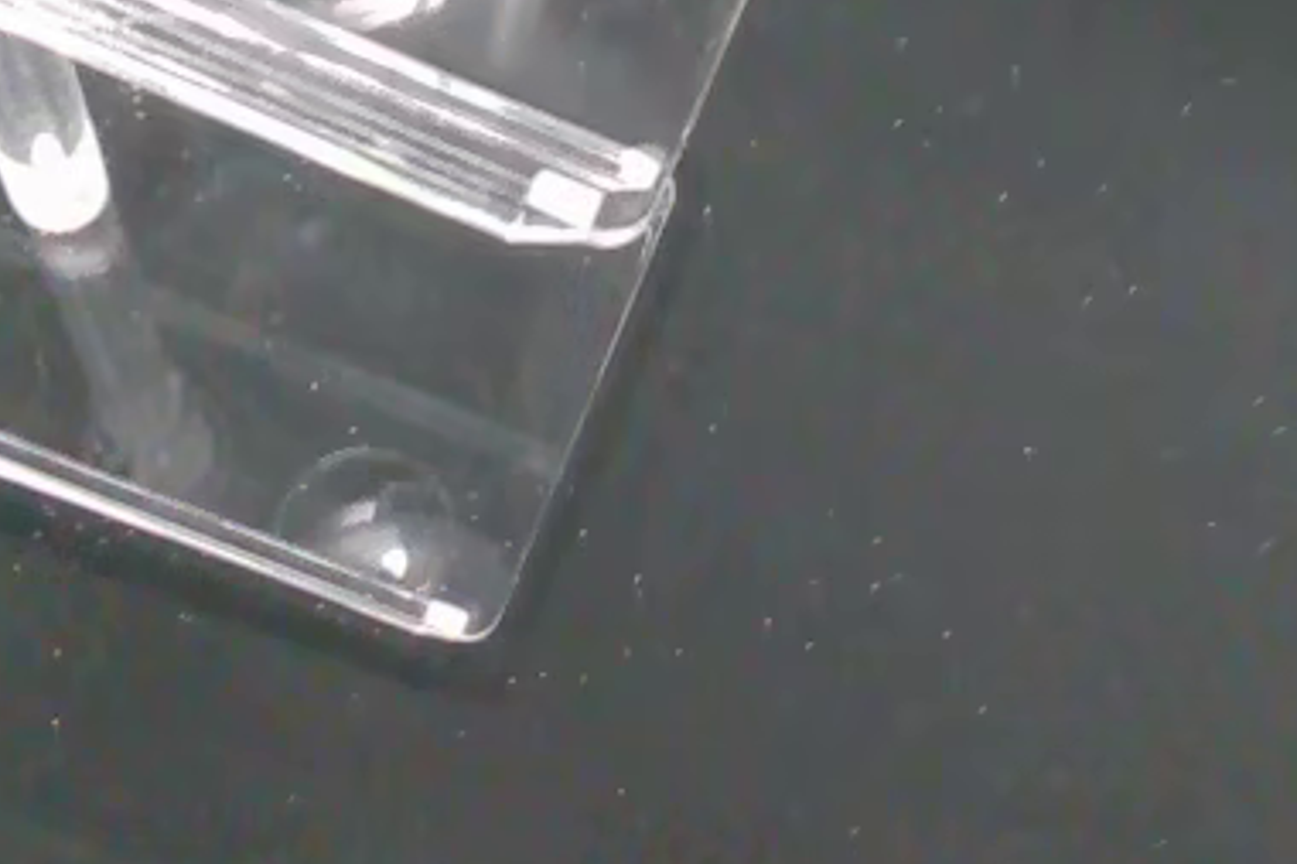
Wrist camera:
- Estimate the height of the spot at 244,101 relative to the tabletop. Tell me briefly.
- Measured up from the tabletop, the spot at 244,101 is at 7 inches.
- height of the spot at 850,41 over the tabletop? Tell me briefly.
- Relative to the tabletop, the height of the spot at 850,41 is 0 inches.
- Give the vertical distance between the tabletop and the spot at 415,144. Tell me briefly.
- The spot at 415,144 is 7 inches above the tabletop.
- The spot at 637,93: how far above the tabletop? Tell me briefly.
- Relative to the tabletop, the height of the spot at 637,93 is 7 inches.
